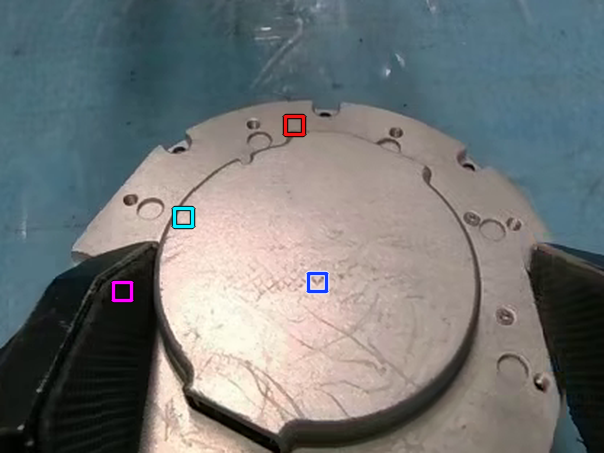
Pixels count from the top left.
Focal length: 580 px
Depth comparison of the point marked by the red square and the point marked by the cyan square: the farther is the point marked by the red square.
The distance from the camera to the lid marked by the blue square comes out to 4 inches.
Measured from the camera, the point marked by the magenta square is 3 inches away.
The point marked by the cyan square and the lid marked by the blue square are 1 inch apart.
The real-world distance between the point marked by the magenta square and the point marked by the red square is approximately 2 inches.
